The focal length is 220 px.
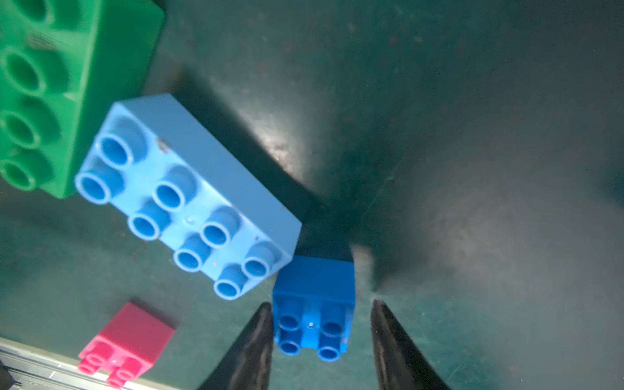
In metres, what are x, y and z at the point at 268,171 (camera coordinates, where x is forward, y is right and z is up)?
(0.086, -0.017, 0.008)

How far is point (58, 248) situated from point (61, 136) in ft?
0.323

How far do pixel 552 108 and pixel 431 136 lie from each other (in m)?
0.034

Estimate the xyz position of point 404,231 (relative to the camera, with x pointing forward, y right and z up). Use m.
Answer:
(0.091, 0.038, -0.015)

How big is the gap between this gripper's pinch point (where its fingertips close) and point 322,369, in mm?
74

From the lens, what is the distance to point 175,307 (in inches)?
5.21

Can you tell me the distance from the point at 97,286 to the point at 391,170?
178mm

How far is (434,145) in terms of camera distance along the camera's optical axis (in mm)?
75

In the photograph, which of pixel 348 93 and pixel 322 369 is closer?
pixel 348 93

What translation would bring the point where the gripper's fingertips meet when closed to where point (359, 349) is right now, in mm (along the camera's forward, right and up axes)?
(34, 27, -35)

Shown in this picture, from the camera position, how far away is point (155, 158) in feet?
0.208

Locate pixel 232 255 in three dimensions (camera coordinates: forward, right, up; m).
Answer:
(0.076, -0.028, -0.020)

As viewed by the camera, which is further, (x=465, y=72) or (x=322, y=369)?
(x=322, y=369)

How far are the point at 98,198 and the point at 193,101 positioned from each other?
1.60 inches

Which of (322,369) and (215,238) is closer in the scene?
(215,238)

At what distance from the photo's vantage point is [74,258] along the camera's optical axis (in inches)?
4.84

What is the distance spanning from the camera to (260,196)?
7.9cm

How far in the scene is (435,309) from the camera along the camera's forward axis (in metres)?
0.108

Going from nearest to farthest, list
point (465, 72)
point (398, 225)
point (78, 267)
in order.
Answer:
point (465, 72) < point (398, 225) < point (78, 267)

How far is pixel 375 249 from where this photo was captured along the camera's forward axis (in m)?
0.096

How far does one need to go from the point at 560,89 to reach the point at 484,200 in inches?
1.43

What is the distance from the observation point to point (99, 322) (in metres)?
0.149

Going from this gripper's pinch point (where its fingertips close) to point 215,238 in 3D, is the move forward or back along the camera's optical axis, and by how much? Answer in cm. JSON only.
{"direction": "back", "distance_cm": 2.4}

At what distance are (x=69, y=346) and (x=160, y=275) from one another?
0.134 m

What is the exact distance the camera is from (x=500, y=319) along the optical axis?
106 millimetres

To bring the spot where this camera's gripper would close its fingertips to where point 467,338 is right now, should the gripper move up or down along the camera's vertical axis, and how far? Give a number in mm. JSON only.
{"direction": "down", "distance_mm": 20}

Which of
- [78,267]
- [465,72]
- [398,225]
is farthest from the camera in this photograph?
[78,267]
